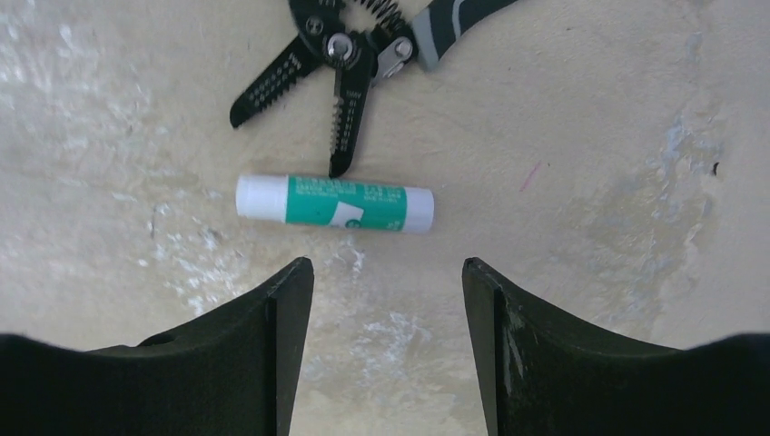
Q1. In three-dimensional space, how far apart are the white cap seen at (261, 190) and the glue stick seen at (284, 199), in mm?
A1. 9

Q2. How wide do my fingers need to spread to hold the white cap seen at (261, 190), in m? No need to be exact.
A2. 0.02

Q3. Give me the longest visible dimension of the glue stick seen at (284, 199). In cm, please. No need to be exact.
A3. 8

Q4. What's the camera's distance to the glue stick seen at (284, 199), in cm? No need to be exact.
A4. 15

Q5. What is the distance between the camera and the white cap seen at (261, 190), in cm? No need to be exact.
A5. 15

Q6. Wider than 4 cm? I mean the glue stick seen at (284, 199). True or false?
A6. false

